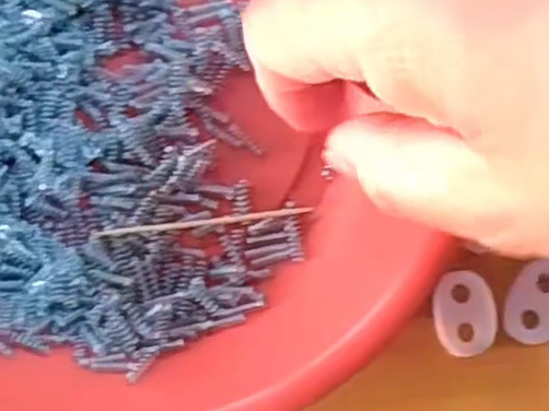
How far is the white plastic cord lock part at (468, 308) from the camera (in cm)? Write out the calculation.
Edges: (465, 270), (465, 358)
Real span ≈ 2.3 cm
Apparent span = 358 - 270 = 88 px
Focal length ≈ 750 px
Depth = focal length × real span / apparent span = 750 × 2.3 / 88 = 19.6 cm
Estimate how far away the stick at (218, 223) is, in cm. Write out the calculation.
Edges: (94, 236), (314, 210)
Real span ≈ 6.1 cm
Apparent span = √((314 - 94)² + (236 - 210)²) = 222 px
Depth = focal length × real span / apparent span = 750 × 6.1 / 222 = 20.6 cm
